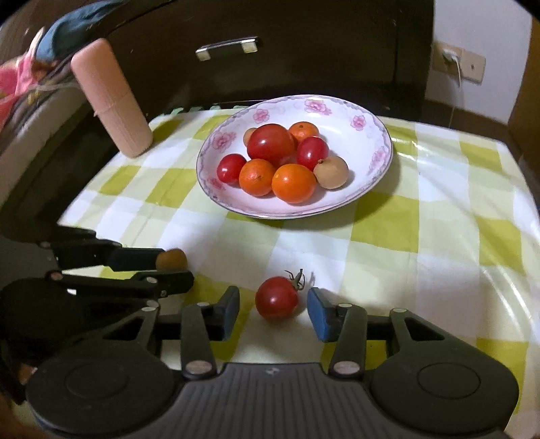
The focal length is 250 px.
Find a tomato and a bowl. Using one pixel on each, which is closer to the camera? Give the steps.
Tomato: pixel (277, 297), depth ~ 14.8 cm
Bowl: pixel (378, 135), depth ~ 20.7 cm
Depths: 14.8 < 20.7
Closer to the camera: tomato
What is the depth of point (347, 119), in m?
0.243
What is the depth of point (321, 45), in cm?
25.4
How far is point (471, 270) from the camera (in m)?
0.147
